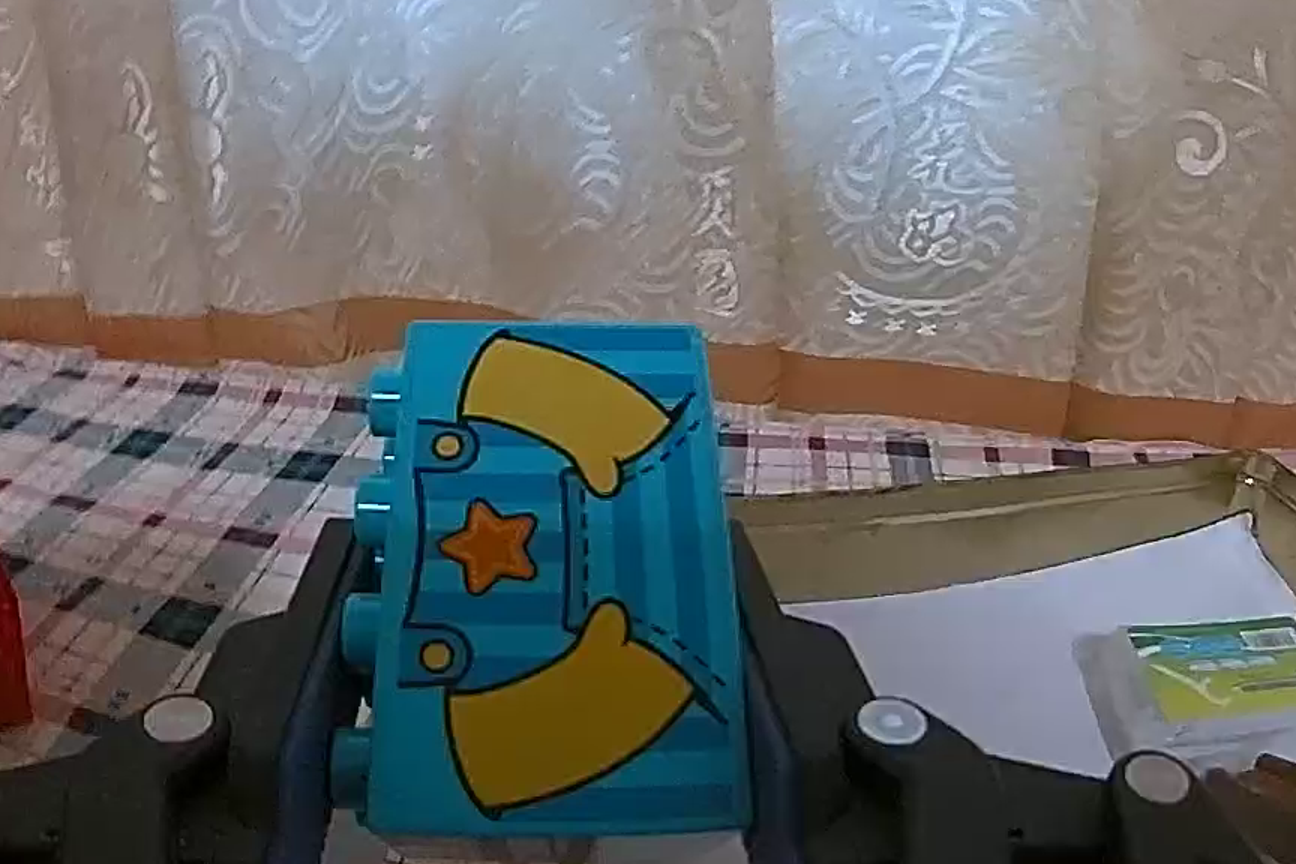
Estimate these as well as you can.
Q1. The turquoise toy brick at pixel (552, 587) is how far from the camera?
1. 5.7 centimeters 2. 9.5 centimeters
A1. 2

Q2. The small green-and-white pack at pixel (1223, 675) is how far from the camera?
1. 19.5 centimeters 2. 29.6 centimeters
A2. 1

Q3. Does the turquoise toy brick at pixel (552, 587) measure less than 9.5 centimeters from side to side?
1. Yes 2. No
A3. 1

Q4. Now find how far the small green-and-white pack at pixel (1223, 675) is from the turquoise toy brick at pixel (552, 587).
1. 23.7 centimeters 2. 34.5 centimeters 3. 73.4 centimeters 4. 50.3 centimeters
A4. 1

